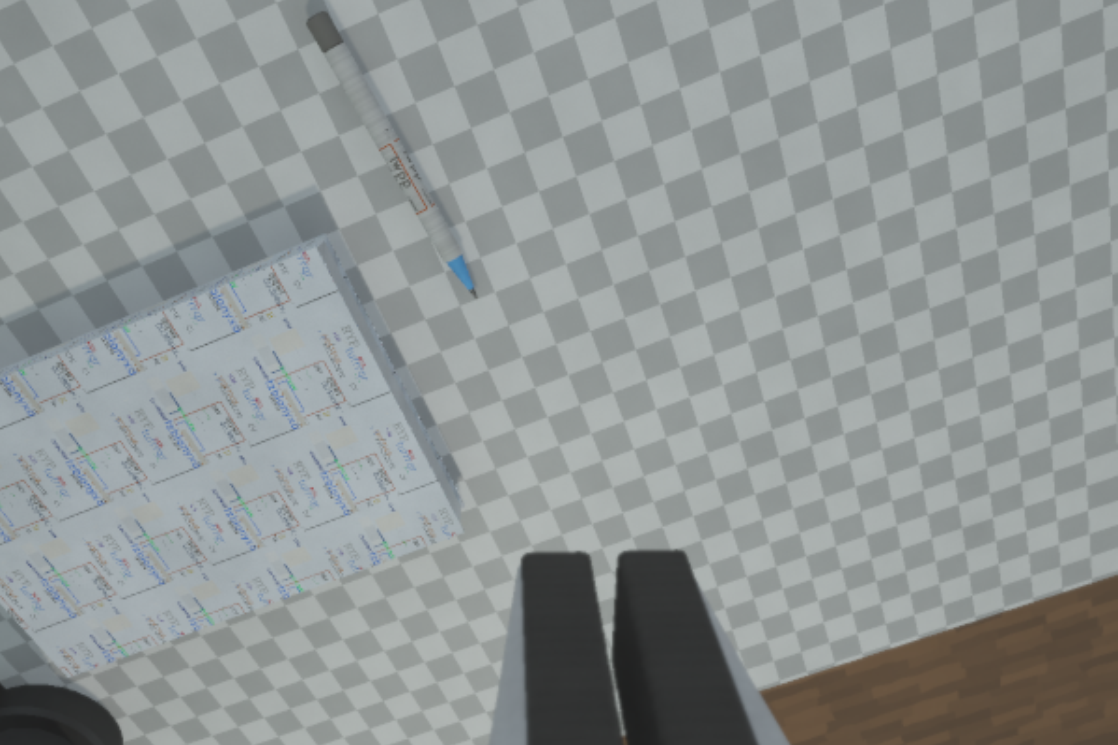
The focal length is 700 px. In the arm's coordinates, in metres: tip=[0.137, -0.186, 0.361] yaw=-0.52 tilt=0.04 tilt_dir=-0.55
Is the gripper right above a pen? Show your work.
Pen: pixel (389, 142)
Going straight down, the gripper lands at: (503, 200)
Offset right in the image ≈ -0.052 m
Offset up in the image ≈ 0.028 m
Image right, in the arm's axes = (cos(yaw), sin(yaw)) = (cos(-0.52), sin(-0.52)) = (0.868, -0.497)
Image up, in the arm's axes = (-sin(yaw), cos(yaw)) = (0.497, 0.868)
Move = offset right × image right + offset up × image up = -0.052 × (0.868, -0.497) + 0.028 × (0.497, 0.868) = (-0.031, 0.050) m
Target = tip + move = (0.137, -0.186) + (-0.031, 0.050) = (0.106, -0.136) m
Length of the move = √((-0.031)² + 0.050²) = 0.059 m
Lined up (within 0.02 m)? 0.059 ≥ 0.02, so no
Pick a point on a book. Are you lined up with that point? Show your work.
Book: pixel (187, 463)
Going straight down, the gripper lands at: (503, 200)
Offset right in the image ≈ -0.164 m
Offset up in the image ≈ -0.125 m
Image right, in the arm's axes = (cos(yaw), sin(yaw)) = (cos(-0.52), sin(-0.52)) = (0.868, -0.497)
Image up, in the arm's axes = (-sin(yaw), cos(yaw)) = (0.497, 0.868)
Move = offset right × image right + offset up × image up = -0.164 × (0.868, -0.497) + (-0.125) × (0.497, 0.868) = (-0.204, -0.027) m
Target = tip + move = (0.137, -0.186) + (-0.204, -0.027) = (-0.067, -0.213) m
Length of the move = √((-0.204)² + (-0.027)²) = 0.206 m
Lined up (within 0.02 m)? 0.206 ≥ 0.02, so no
